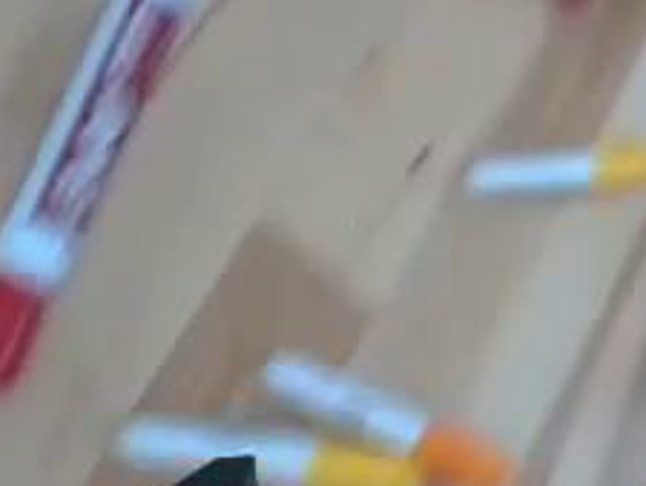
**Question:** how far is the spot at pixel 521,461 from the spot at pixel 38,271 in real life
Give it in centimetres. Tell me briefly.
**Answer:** approx 16.5cm

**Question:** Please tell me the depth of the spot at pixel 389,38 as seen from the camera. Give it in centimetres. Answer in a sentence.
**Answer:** That's 29.6cm.

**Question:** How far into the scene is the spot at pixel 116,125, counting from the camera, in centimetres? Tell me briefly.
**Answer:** Somewhere near 23.2cm.

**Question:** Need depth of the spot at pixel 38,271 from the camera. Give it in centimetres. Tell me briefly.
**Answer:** Depth: 21.8cm.

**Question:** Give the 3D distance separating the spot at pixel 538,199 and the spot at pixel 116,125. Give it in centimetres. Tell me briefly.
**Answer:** About 15.0cm apart.

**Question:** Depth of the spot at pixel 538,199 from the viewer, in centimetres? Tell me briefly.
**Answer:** Roughly 31.7cm.

